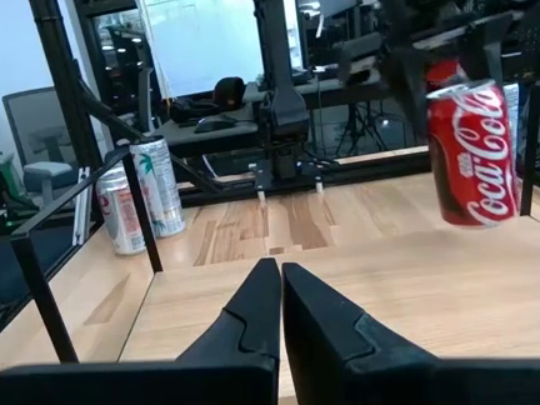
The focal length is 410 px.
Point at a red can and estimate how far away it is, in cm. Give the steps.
Pixel: (471, 145)
Endpoints: (465, 84), (480, 226)
Span in the image = sqrt((480 - 465)^2 + (226 - 84)^2) = 143 px
Physical span ≈ 12.6 cm
Distance = focal length * physical span / span in the image = 410 * 12.6 / 143 = 36.1 cm
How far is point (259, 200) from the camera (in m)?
0.744
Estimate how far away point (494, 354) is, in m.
0.257
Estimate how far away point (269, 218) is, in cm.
65.9
